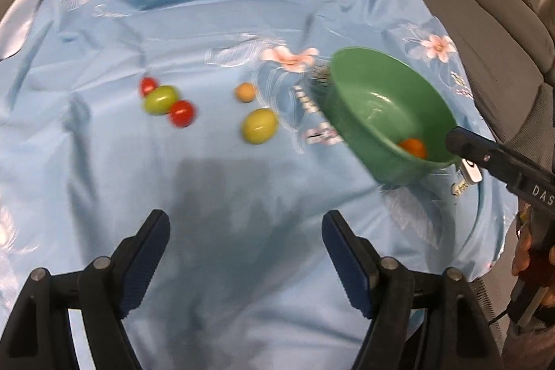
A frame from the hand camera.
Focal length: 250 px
* **the dark red tomato at x=182, y=111/the green bowl closer to camera:** The dark red tomato
* **width across the yellow-green fruit at x=260, y=125:** 1.7 inches
* **depth reading for the yellow-green fruit at x=260, y=125:** 10.2 inches
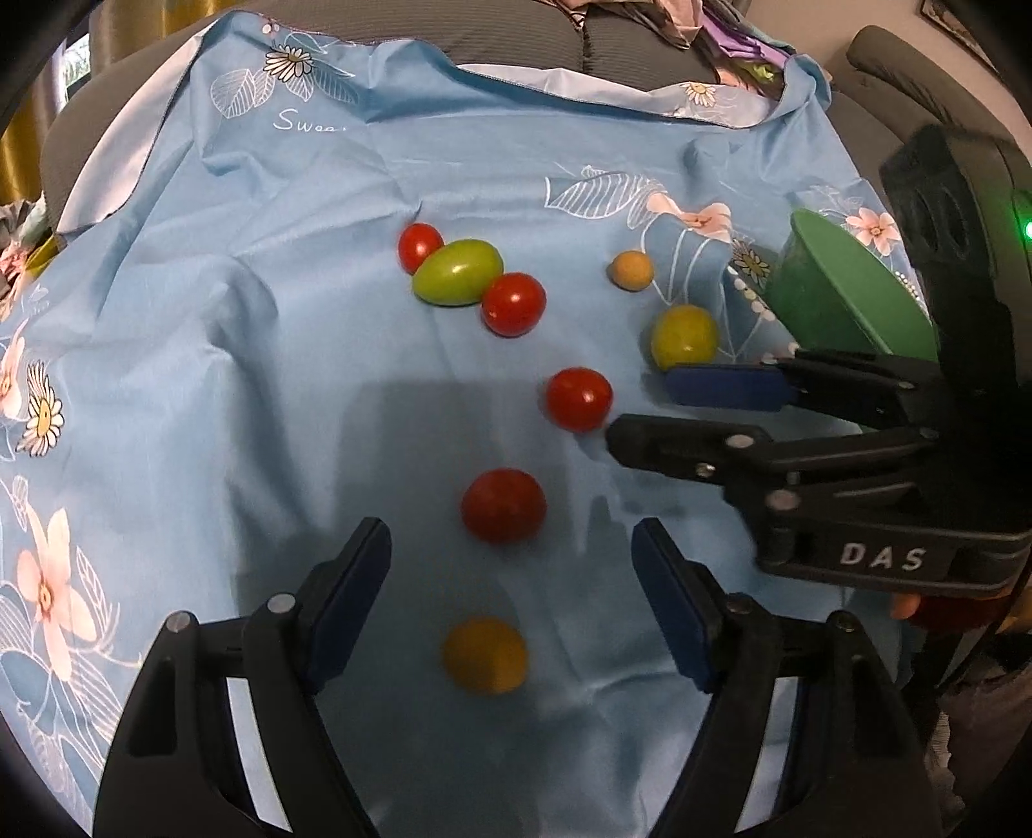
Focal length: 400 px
* **the yellow-green fruit at x=685, y=336/the blue flowered cloth closer to camera:** The blue flowered cloth
* **depth reading for the dark red tomato at x=514, y=301:** 6.8 inches
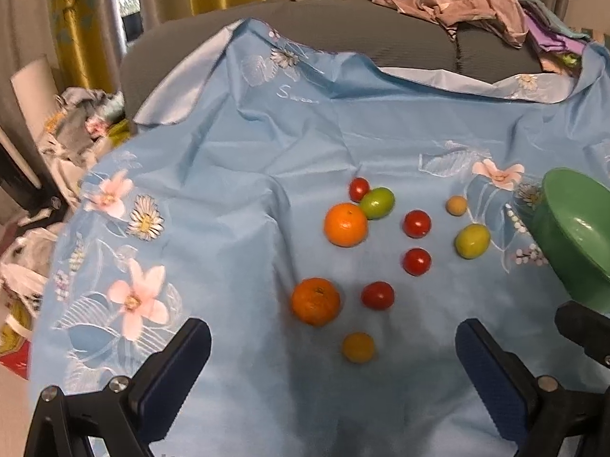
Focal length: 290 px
* **the small yellow fruit at x=358, y=347/the green bowl closer to camera:** The small yellow fruit
* **depth reading for the red tomato at x=377, y=295:** 9.9 inches
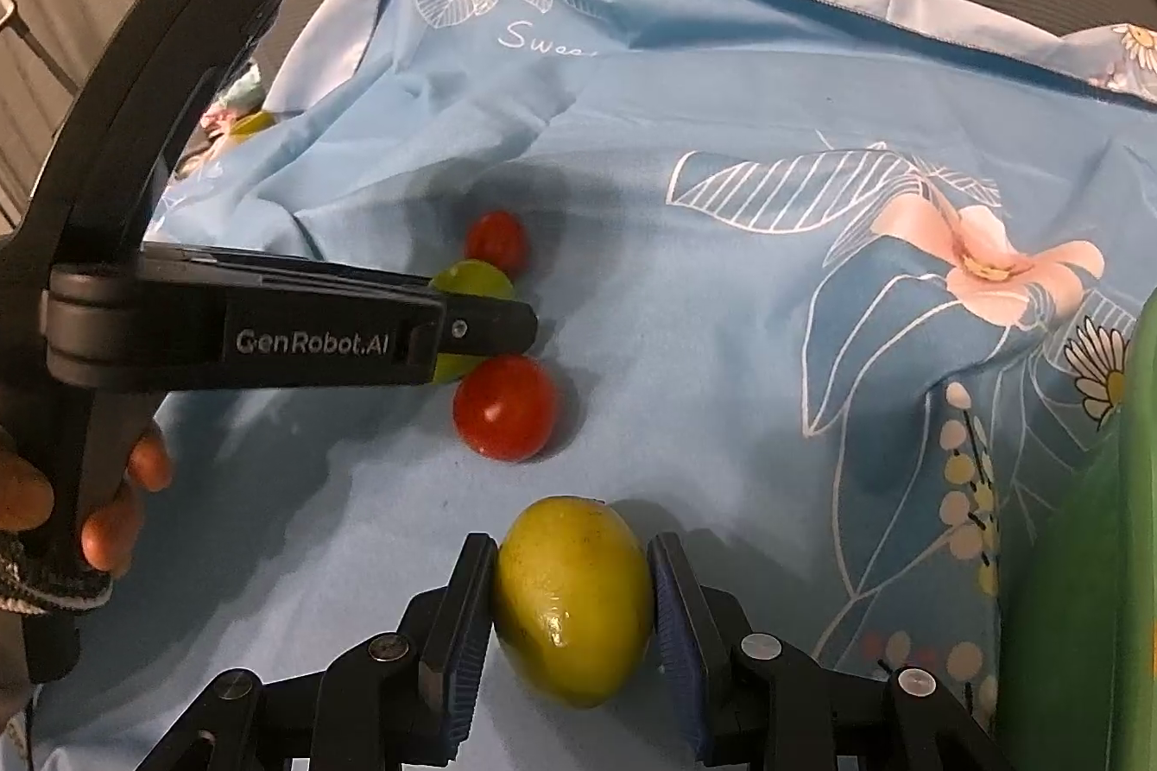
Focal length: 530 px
* **the lemon at x=573, y=584/the green fruit at x=468, y=276 closer to camera:** The lemon
